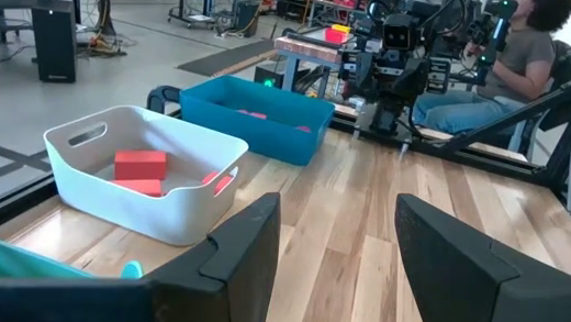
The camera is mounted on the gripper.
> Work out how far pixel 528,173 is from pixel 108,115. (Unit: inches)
30.4
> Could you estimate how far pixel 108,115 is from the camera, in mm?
474
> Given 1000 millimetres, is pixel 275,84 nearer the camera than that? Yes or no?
no
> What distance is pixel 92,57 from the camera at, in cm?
369.1
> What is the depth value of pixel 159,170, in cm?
48.3
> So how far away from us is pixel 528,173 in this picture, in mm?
699
